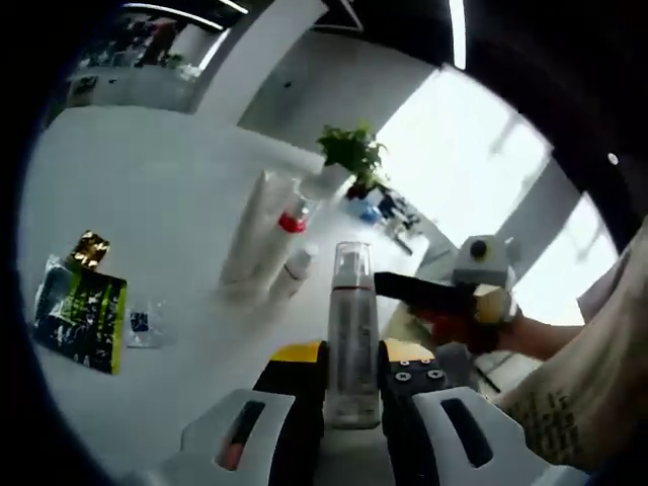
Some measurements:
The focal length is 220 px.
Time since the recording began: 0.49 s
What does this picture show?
A gripper with grey, black and yellow parts is holding a clear bottle above a white table with bottles, packets and a plant on it.

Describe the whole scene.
A gripper holds a clear bottle upright over a white table. Other bottles, a green plant and some small packets are on the table, and a person's arm reaches in from the right. Bright windows are in the background.

Range to the small white bottle at pixel column 297, row 268 (m)?
0.254 m

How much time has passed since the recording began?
0.49 s

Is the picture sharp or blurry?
It is rather blurry, especially around the items on the table.

Using depth, how far is the potted plant at pixel column 352, row 153 from the red-collared spray bottle at pixel column 295, row 218 (m)?
0.798 m

